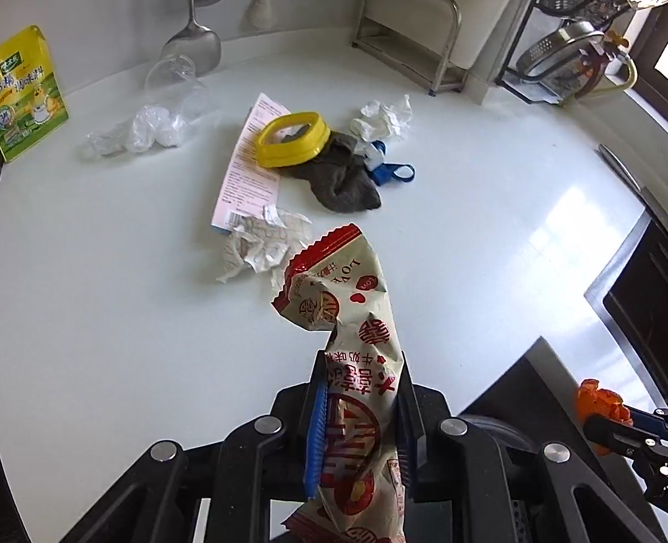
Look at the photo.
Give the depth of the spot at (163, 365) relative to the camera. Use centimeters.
22.3 cm

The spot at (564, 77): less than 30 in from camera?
yes

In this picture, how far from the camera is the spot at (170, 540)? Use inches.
1.9 in

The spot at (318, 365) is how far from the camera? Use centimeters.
10.4 cm

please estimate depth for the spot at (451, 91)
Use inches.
20.2 in

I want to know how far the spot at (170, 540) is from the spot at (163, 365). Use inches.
7.8 in

